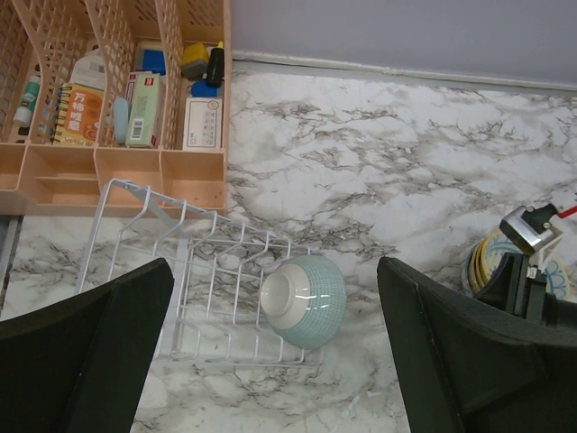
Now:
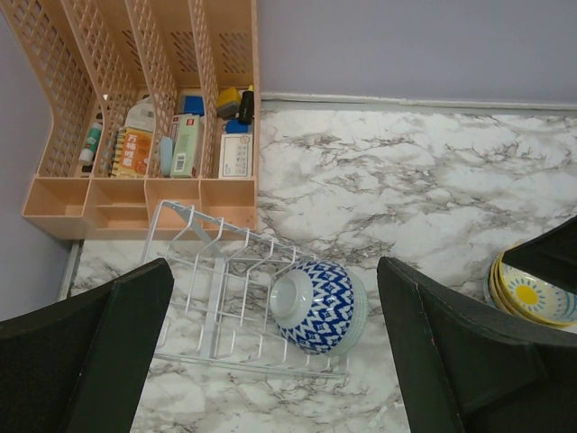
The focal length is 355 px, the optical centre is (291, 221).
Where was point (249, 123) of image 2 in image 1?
[218, 85]
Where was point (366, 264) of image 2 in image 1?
[343, 247]
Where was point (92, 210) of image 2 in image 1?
[31, 182]
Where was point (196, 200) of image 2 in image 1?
[157, 173]
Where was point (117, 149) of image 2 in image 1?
[61, 109]
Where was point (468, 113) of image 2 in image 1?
[454, 87]
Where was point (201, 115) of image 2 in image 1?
[162, 73]
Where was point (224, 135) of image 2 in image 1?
[189, 99]
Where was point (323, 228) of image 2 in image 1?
[298, 207]
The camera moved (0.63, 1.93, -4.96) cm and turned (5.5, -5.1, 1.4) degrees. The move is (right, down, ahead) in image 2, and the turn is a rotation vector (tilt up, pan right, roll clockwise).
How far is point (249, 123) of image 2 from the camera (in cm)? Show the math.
In image 1: (218, 85)
Lens distortion: small
Corrected for the turn = (218, 85) rotated by (-5.5, 5.1, -1.4) degrees = (249, 126)
Shift in y = 126 − 123 = 3 px, too small to triangulate
Depth by eye ≈ 64.1 cm
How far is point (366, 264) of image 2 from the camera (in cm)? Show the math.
In image 1: (343, 247)
Lens distortion: small
Corrected for the turn = (343, 247) rotated by (-5.5, 5.1, -1.4) degrees = (378, 281)
Shift in y = 281 − 264 = 17 px
Pixels from centre = 281 − 221 = 60 px
Depth = (focal length × move down − pixels from centre × move ahead) ÷ shift = (355 × 1.93 − 60 × (-4.96)) ÷ 17 = (685.15 − (-297.6)) ÷ 17 = 982.75 ÷ 17 = 57.8 cm
